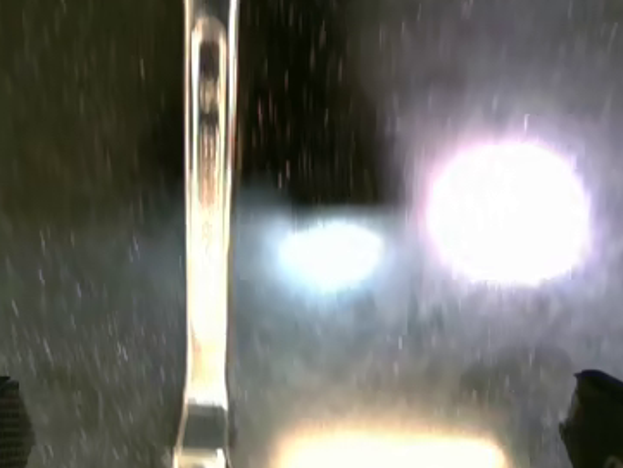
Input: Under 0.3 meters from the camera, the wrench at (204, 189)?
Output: yes
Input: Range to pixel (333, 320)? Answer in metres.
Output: 0.158 meters
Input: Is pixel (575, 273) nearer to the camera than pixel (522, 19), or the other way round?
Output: pixel (522, 19)
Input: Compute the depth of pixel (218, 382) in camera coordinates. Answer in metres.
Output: 0.164 meters
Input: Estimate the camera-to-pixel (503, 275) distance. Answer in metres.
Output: 0.156 meters
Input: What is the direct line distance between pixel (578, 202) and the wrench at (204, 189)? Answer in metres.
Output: 0.098 meters
